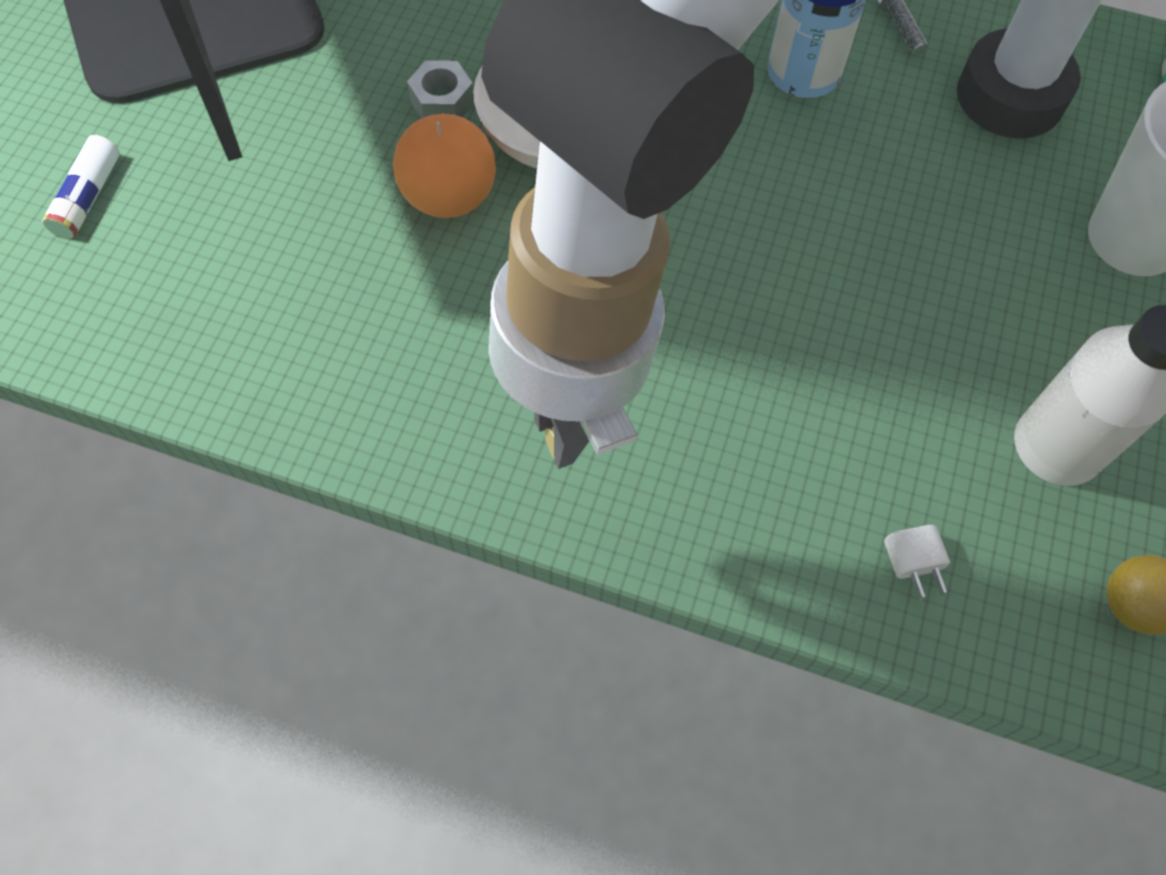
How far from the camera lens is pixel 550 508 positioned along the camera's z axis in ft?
2.054

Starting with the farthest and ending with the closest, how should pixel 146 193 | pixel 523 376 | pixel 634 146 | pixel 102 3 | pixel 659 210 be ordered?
1. pixel 102 3
2. pixel 146 193
3. pixel 523 376
4. pixel 659 210
5. pixel 634 146

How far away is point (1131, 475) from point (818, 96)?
0.329 m

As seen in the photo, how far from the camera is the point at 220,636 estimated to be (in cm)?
142.4

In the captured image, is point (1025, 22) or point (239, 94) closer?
point (1025, 22)

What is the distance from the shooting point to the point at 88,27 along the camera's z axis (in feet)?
2.515

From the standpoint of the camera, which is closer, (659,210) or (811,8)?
(659,210)

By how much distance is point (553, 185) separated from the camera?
0.355 meters

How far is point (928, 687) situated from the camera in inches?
23.03

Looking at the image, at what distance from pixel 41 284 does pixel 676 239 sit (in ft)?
1.340

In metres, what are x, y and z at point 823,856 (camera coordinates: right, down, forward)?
(0.294, 0.512, 1.319)

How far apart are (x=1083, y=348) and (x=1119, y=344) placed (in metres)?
0.023

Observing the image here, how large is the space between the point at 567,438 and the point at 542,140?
179 mm

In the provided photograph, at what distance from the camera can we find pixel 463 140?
0.668m

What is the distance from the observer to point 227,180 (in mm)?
723

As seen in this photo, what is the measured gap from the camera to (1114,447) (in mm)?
589

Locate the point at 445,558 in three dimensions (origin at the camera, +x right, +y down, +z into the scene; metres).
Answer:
(-0.188, 0.166, 1.475)
